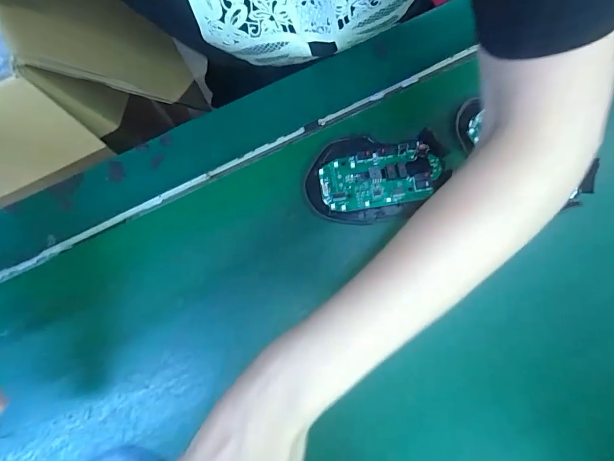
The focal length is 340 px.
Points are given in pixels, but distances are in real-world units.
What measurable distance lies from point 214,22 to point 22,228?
228mm

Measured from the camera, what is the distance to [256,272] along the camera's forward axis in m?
0.278

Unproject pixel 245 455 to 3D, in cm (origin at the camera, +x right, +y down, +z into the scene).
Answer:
(-3.2, 12.0, 18.7)

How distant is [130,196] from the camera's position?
290 millimetres

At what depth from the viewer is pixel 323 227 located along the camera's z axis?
0.276 meters

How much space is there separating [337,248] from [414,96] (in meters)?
0.151

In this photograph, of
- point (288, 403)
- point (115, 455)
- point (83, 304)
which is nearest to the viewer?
point (288, 403)

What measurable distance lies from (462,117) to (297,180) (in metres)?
0.148

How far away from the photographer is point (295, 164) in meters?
0.284

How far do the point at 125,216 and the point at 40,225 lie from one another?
6.7cm

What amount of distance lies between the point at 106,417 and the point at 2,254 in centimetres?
15.6

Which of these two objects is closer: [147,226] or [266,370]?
[266,370]

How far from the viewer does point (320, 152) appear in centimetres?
28.2

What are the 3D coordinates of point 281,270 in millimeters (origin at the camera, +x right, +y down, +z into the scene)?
(-19, 32, 277)

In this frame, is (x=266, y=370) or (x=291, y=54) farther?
(x=291, y=54)

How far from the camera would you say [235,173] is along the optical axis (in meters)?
0.286

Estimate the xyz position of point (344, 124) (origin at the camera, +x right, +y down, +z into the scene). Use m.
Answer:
(0.034, -0.092, 0.288)

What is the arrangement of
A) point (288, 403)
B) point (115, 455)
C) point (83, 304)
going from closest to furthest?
1. point (288, 403)
2. point (115, 455)
3. point (83, 304)

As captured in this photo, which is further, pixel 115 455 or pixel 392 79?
pixel 392 79

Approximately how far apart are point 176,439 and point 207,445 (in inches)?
2.95

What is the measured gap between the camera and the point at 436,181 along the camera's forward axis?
0.861ft

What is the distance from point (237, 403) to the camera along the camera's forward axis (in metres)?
0.197

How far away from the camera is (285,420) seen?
187mm
